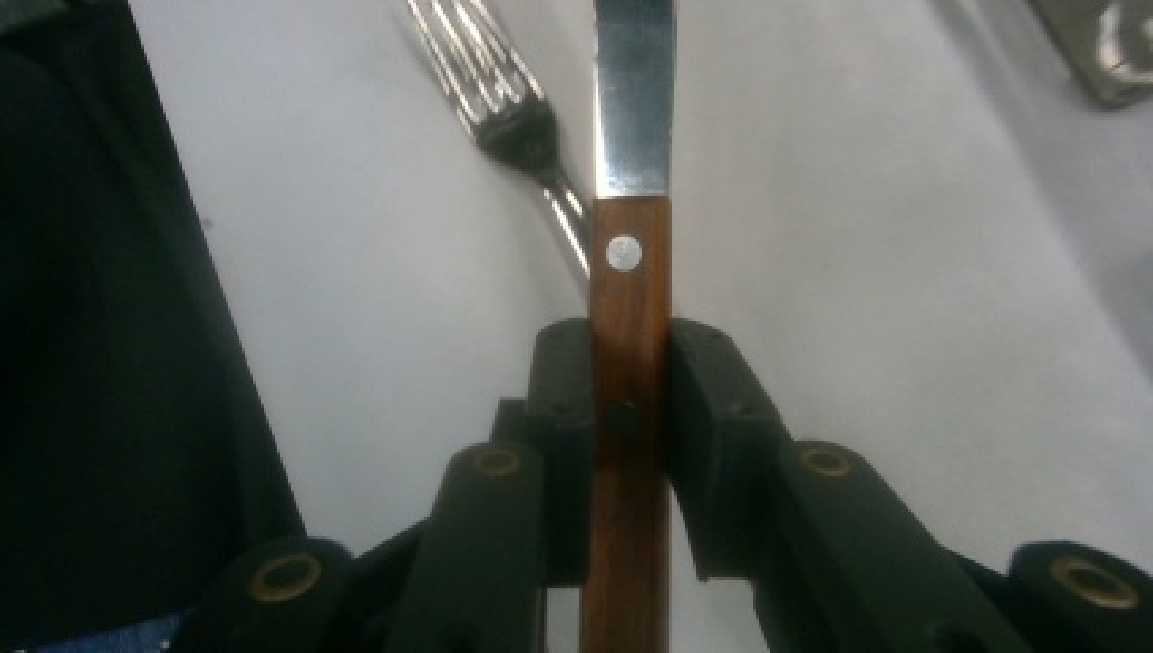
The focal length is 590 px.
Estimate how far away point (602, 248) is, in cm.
8.3
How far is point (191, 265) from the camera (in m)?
0.201
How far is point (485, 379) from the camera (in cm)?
15.8
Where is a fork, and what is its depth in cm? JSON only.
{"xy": [490, 85], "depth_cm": 17.1}
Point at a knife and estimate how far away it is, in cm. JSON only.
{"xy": [626, 589], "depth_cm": 8.4}
